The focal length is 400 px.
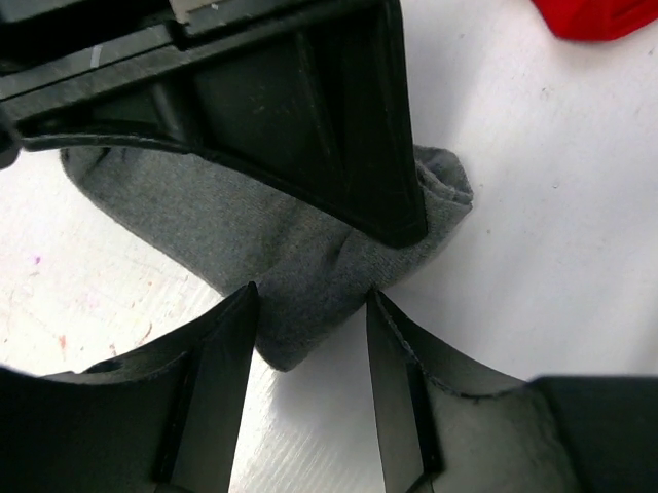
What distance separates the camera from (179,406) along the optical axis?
0.074 m

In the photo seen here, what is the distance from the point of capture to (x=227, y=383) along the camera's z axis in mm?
108

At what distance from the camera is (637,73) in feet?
0.518

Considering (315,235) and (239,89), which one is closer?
(239,89)

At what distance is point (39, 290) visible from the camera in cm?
18.9

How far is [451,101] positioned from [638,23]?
0.071 meters

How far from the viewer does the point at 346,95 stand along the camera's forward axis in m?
0.105

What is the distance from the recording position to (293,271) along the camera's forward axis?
159mm

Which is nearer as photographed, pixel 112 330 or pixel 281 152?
pixel 281 152

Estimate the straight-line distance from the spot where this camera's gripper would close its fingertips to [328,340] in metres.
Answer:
0.027

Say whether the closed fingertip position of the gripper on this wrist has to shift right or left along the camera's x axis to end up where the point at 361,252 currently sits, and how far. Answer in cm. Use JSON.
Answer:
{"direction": "right", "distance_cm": 1.9}

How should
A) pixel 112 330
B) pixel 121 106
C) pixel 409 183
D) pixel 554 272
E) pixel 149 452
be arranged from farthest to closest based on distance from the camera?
1. pixel 112 330
2. pixel 554 272
3. pixel 409 183
4. pixel 121 106
5. pixel 149 452

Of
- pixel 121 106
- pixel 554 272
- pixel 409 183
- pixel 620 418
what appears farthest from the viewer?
pixel 554 272

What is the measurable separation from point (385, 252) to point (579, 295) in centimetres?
7.6

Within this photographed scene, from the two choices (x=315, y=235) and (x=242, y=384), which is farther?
(x=315, y=235)

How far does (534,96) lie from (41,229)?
0.231 m

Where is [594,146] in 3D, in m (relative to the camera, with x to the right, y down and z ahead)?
(0.106, -0.041, 0.157)

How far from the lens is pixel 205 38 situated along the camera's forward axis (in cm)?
8.8

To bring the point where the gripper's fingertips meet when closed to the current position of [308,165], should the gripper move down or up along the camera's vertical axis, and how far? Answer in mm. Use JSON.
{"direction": "up", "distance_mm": 41}

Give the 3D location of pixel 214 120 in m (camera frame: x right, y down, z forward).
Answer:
(-0.029, -0.033, 0.103)

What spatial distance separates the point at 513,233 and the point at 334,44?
10.4cm

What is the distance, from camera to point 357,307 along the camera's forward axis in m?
0.159

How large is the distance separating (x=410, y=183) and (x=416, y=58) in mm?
81

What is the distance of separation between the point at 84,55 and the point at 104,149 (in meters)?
0.107

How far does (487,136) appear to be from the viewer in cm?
16.4

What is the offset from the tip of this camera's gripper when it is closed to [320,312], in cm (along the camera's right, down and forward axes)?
(0.3, 0.7, 0.5)

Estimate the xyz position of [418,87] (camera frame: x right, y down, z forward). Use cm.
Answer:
(3.9, -6.9, 17.1)
